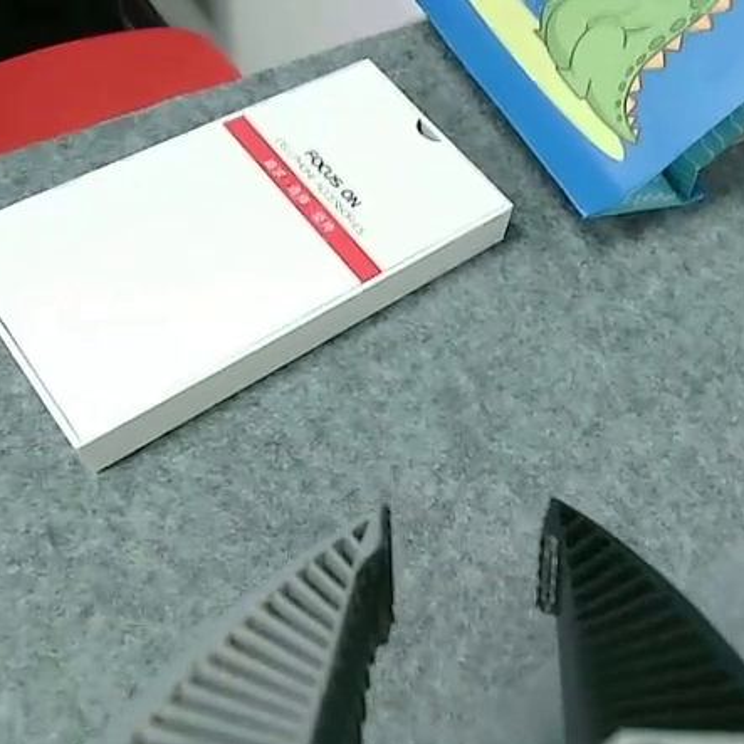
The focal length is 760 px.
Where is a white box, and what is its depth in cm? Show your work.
Position in the image: (222, 254)
Edges: (13, 356), (429, 118)
Size in the image = sqrt((429 - 13)^2 + (356 - 118)^2) = 479 px
Physical size: about 17.9 cm
Distance = focal length * physical size / size in the image = 760 * 17.9 / 479 = 28.4 cm
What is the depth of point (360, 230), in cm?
28.1
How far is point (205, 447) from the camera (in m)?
0.257
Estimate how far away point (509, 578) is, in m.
0.252
